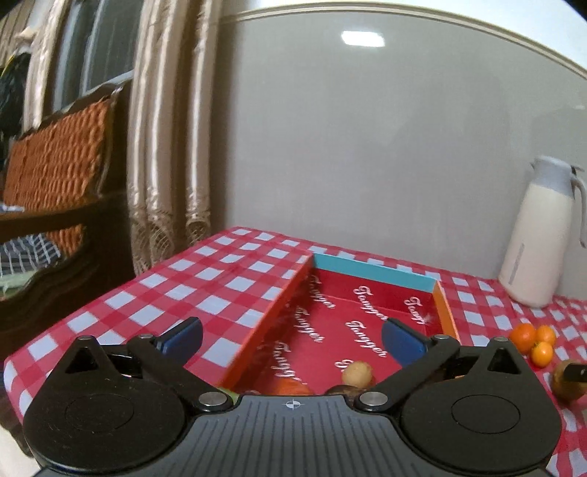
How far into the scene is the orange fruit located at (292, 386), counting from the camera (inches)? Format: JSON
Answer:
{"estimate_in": 7.5}
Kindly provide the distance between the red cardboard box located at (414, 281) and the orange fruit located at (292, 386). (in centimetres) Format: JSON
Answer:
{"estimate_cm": 21.0}
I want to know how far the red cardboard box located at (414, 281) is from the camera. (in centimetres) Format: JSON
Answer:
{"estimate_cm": 31.9}
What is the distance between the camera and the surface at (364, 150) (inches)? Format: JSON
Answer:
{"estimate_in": 20.3}
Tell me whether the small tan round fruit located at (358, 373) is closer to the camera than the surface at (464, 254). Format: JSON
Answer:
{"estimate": true}
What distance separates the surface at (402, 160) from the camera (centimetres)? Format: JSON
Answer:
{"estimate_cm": 49.4}
